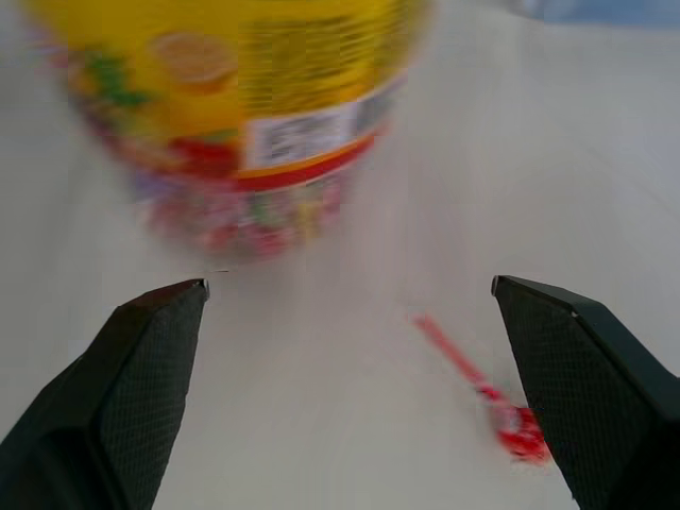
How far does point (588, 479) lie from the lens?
6.8 centimetres

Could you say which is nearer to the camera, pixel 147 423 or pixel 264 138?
pixel 147 423

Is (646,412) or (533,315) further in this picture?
(533,315)

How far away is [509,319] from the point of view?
98 mm

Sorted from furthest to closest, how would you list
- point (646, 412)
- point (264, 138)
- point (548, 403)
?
1. point (264, 138)
2. point (548, 403)
3. point (646, 412)

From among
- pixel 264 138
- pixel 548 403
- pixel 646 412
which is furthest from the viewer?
pixel 264 138

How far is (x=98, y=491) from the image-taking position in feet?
0.193

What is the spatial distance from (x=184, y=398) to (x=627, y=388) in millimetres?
79

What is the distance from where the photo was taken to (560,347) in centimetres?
7.6

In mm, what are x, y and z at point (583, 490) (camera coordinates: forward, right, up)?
(69, 42, -40)

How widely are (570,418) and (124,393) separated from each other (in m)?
0.074

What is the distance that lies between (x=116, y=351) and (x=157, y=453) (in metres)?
0.021

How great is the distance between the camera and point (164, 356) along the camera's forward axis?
0.251 ft

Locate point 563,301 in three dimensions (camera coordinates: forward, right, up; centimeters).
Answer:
(7.7, 4.3, -0.9)

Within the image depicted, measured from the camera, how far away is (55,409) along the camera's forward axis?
0.057 m

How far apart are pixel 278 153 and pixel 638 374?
9.9cm

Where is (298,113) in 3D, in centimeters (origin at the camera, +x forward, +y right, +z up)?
(11.2, -0.9, 3.7)

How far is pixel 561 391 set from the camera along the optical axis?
0.247 ft

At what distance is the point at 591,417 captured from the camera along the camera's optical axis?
0.068 m

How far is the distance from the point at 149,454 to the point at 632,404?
0.248ft

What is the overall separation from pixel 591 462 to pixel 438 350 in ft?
0.424

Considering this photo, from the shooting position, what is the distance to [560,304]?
0.253 feet
